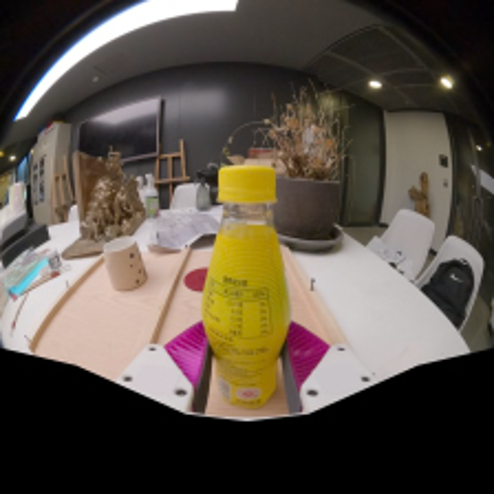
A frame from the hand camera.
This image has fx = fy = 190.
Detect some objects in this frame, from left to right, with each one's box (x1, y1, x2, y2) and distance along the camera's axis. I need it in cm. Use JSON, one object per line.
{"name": "wooden tray", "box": [31, 247, 346, 417], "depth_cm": 23.5}
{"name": "bronze sculpture", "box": [62, 152, 146, 258], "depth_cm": 64.7}
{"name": "black television", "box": [77, 99, 161, 161], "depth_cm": 190.7}
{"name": "beige spotted cup", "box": [104, 236, 148, 291], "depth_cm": 32.7}
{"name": "crumpled white paper", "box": [148, 210, 218, 251], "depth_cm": 69.6}
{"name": "wooden easel", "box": [154, 139, 190, 203], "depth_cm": 232.0}
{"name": "white chair", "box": [170, 183, 196, 210], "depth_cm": 183.3}
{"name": "clear pump bottle", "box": [196, 176, 212, 212], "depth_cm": 99.4}
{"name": "dark plant pot", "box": [273, 176, 342, 240], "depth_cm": 51.1}

